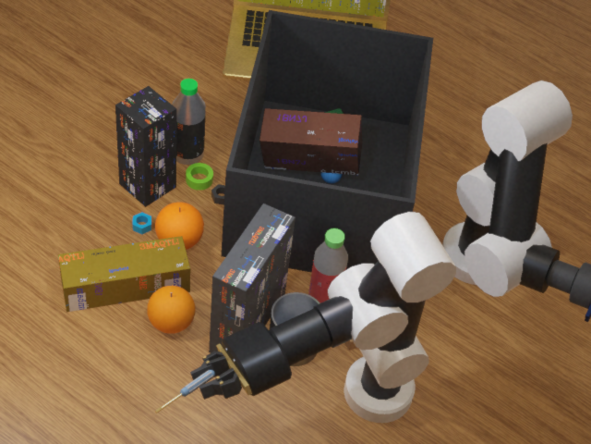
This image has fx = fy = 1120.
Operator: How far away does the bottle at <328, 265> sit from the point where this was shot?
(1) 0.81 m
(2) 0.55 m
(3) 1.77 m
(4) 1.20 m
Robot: 3
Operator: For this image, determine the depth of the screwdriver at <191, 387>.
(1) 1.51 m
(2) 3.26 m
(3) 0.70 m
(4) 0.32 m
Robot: 1
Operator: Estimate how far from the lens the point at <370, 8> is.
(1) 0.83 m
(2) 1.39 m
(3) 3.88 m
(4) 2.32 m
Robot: 4
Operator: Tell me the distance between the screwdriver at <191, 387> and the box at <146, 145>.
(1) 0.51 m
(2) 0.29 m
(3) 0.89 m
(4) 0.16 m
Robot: 1
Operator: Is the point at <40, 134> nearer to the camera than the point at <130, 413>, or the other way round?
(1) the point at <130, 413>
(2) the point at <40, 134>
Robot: 1
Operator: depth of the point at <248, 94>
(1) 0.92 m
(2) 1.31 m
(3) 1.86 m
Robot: 3
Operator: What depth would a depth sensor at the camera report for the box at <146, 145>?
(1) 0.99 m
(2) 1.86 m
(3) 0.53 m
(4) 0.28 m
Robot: 2
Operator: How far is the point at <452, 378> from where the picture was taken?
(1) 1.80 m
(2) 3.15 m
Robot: 1
